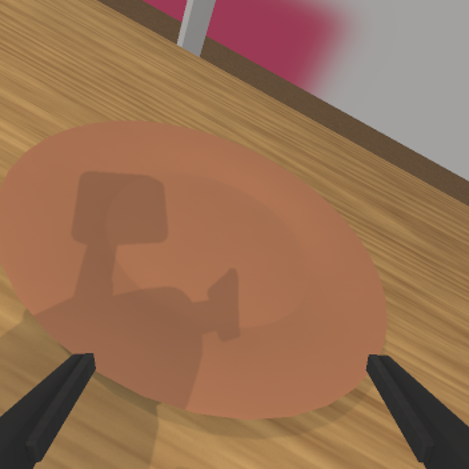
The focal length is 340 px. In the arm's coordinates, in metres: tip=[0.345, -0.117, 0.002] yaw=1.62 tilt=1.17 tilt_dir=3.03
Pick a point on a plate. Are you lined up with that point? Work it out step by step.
Plate: pixel (189, 269)
Going straight down, the gripper lands at: (160, 453)
Error right in the image: about 0.001 m
Error up in the image: about 0.102 m
Image right, in the arm's axes = (cos(yaw), sin(yaw)) = (cos(1.62), sin(1.62)) = (-0.049, 0.999)
Image up, in the arm's axes = (-sin(yaw), cos(yaw)) = (-0.999, -0.049)
Move = error right * image right + error up * image up = 0.001 * (-0.049, 0.999) + 0.102 * (-0.999, -0.049) = (-0.102, -0.004) m
Target = tip + move = (0.345, -0.117) + (-0.102, -0.004) = (0.243, -0.121) m
Distance to move = sqrt((-0.102)^2 + (-0.004)^2) = 0.102 m
Lined up (within 0.02 m)? 0.102 >= 0.02, so no
